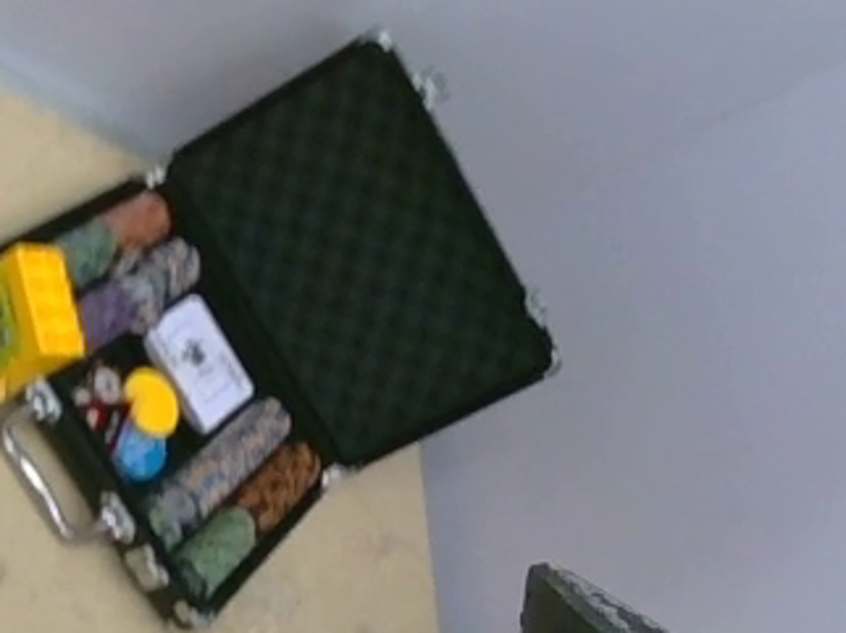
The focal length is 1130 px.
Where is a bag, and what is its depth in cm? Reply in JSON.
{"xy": [306, 303], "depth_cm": 91.4}
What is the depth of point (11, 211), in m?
0.829
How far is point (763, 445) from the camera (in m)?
0.897
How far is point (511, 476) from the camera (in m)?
1.057
